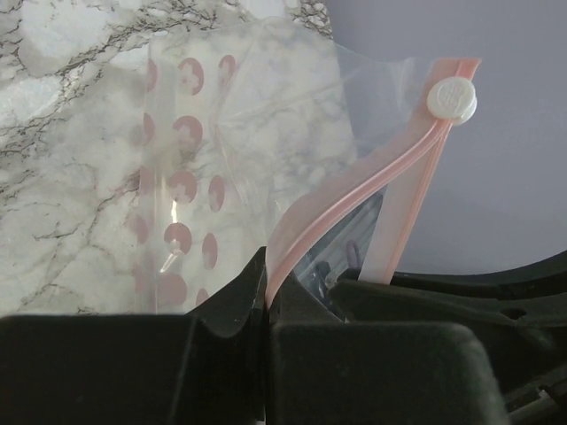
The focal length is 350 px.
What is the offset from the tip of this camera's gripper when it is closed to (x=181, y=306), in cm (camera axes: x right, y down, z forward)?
(-10.3, 7.5, 21.1)

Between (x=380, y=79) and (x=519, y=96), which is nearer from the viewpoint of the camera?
(x=519, y=96)

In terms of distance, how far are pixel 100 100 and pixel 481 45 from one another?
0.475 metres

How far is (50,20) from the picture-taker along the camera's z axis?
25.9 cm

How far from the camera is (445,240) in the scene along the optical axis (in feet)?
2.113

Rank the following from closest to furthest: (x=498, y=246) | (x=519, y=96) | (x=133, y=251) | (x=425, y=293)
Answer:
(x=425, y=293) → (x=133, y=251) → (x=519, y=96) → (x=498, y=246)

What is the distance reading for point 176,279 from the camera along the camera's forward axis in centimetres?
35.6

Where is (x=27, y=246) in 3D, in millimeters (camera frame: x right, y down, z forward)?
(-194, 22, 259)

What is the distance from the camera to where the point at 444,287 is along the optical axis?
178mm

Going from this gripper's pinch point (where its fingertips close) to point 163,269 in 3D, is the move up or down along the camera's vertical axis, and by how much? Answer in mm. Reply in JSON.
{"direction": "down", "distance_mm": 34}

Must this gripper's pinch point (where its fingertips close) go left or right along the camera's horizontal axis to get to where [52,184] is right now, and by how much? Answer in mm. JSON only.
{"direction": "left", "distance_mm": 176}

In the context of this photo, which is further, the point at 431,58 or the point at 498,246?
the point at 498,246

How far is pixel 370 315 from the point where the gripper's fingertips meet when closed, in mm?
63

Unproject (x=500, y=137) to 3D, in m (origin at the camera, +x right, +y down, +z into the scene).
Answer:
(0.318, -0.117, 0.507)

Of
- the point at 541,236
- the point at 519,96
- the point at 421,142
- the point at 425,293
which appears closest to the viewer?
the point at 421,142

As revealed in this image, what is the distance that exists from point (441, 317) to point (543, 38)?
45.3 cm

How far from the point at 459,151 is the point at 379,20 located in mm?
238

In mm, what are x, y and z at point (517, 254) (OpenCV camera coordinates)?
(393, 64, 582)

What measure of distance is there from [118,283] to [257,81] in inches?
11.19

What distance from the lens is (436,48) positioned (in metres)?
0.495

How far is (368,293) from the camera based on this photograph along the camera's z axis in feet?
0.561

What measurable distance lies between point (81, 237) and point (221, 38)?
0.254m

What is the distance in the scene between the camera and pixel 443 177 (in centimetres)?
58.7

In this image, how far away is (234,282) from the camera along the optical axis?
0.103m

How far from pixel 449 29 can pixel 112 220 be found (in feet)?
1.616

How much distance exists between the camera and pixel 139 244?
0.326m
